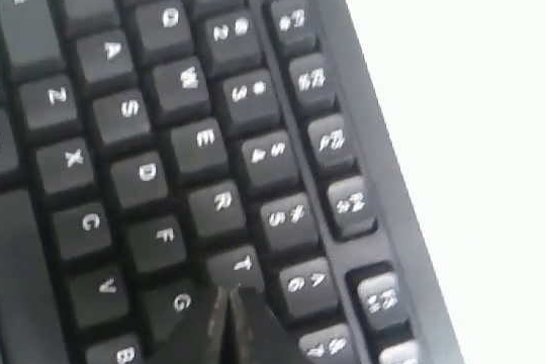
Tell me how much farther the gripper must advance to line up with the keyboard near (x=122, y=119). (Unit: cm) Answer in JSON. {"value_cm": 4.4}
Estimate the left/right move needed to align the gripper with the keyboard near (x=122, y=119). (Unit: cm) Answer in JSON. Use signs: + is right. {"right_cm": -3.0}
